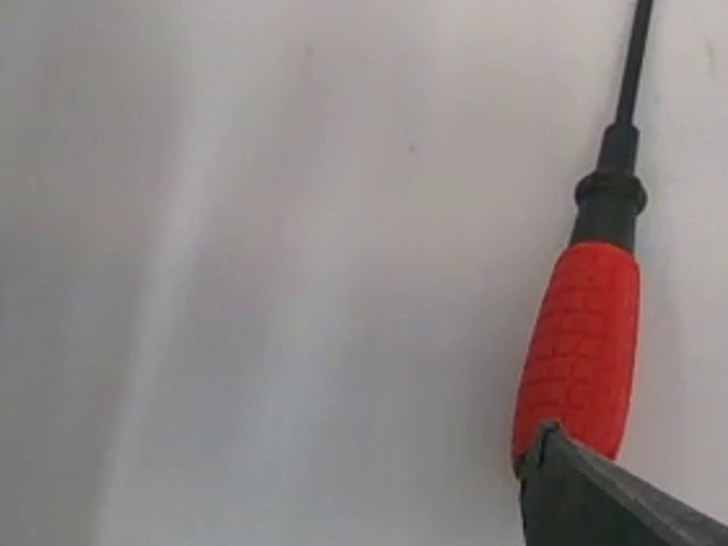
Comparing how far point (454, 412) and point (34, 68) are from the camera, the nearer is point (454, 412).
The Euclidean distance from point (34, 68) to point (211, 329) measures ten centimetres.
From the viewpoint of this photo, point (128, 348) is twenty-six centimetres away.
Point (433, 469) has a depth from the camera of twenty-five centimetres.
